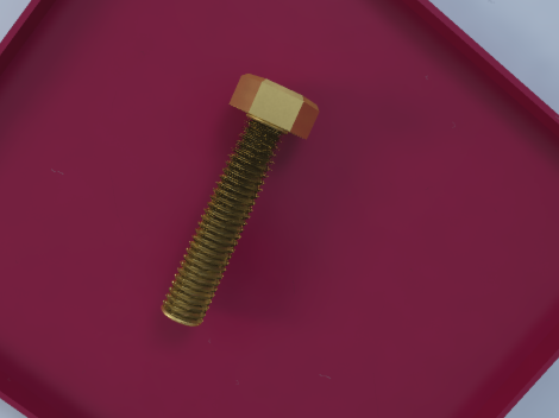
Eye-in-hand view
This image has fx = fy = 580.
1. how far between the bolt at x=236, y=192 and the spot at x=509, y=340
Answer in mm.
Roughly 121 mm.
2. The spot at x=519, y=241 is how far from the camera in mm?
Roughly 220 mm.
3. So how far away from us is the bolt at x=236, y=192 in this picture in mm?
Roughly 193 mm.
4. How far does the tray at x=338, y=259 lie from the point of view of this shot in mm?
Roughly 217 mm.
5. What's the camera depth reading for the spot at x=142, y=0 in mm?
Roughly 200 mm.
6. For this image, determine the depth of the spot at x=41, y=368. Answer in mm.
Roughly 218 mm.
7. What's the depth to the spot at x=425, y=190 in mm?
Roughly 215 mm.
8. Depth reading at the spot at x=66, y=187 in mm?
Roughly 208 mm.
